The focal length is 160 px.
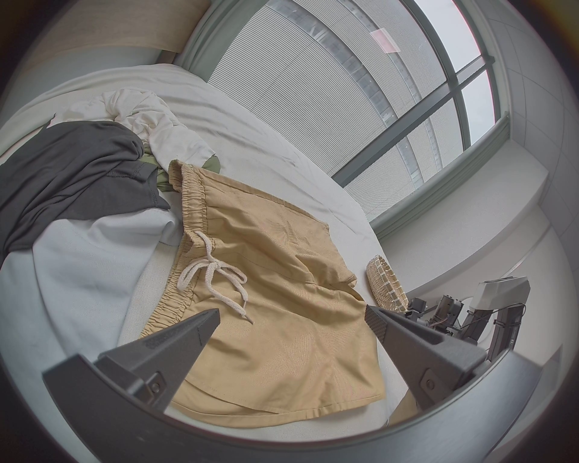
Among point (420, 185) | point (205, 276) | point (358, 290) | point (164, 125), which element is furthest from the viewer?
point (420, 185)

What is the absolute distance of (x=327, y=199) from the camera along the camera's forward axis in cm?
73.6

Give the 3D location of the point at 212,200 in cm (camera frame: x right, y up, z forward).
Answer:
(-9.5, 4.0, 18.1)

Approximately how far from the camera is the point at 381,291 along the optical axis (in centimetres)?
44.0

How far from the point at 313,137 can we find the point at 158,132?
1185 millimetres

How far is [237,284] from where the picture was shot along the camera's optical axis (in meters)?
0.199

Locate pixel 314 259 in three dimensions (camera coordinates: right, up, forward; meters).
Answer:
(0.049, -0.053, 0.290)

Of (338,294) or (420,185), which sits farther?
(420,185)

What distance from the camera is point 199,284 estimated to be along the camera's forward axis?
0.536ft

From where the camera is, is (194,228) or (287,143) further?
(287,143)

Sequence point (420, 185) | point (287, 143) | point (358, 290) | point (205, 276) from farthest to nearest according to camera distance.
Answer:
point (420, 185) → point (287, 143) → point (358, 290) → point (205, 276)

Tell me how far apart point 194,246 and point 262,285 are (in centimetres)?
11.3

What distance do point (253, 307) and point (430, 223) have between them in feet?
7.073

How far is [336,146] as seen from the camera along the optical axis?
1214 millimetres

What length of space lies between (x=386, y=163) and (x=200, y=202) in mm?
1572

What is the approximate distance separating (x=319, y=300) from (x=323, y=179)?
858 mm

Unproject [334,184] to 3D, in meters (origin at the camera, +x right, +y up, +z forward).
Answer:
(0.350, 0.359, 1.145)

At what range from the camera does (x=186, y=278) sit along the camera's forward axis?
14.2 centimetres

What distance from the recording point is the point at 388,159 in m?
1.200

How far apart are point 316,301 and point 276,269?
10.5 centimetres

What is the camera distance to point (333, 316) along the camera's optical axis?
27.8 cm

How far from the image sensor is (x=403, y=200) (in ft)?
4.842

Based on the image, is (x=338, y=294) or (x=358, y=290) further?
(x=358, y=290)
